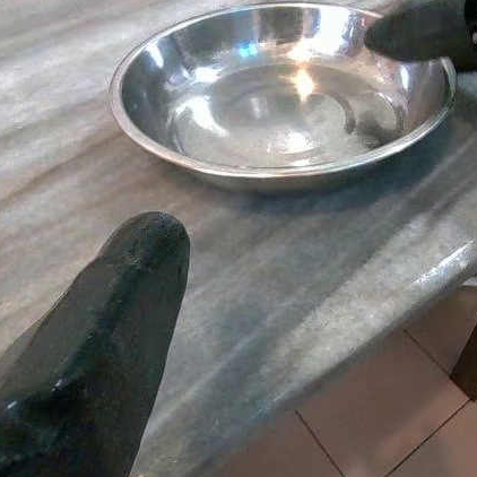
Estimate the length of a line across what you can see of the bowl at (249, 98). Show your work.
Real size ≈ 14.5 cm
Endpoints: (111, 108), (456, 85)
Apparent size = √((456 - 111)² + (108 - 85)²) = 346 px
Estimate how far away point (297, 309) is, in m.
0.149
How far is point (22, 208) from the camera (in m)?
0.181
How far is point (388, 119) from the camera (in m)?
0.218
